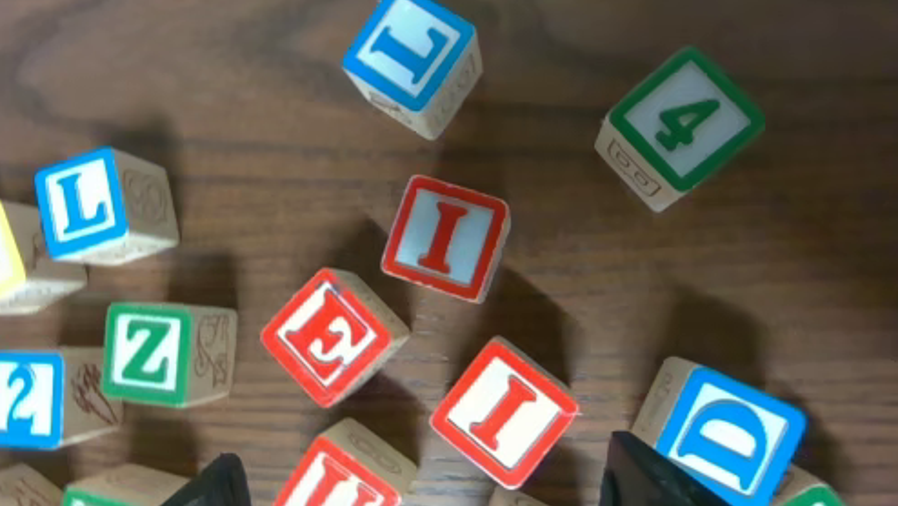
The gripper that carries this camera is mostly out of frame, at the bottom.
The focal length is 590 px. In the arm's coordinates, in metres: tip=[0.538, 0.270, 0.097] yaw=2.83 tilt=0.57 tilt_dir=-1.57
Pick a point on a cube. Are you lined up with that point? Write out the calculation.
Cube: at (684, 121)
Spot straight below the gripper: (458, 436)
Gap right in the picture ≈ 0.061 m
Gap up in the picture ≈ 0.085 m
Picture right, in the arm's axes = (cos(yaw), sin(yaw)) = (cos(2.83), sin(2.83)) = (-0.952, 0.307)
Picture up, in the arm's axes = (-sin(yaw), cos(yaw)) = (-0.307, -0.952)
Move = gap right × picture right + gap up × picture up = 0.061 × (-0.952, 0.307) + 0.085 × (-0.307, -0.952) = (-0.084, -0.062) m
New position = tip + move = (0.538, 0.270) + (-0.084, -0.062) = (0.454, 0.208) m
Length of the move = √((-0.084)² + (-0.062)²) = 0.104 m
Lined up (within 0.02 m)? 0.104 ≥ 0.02, so no
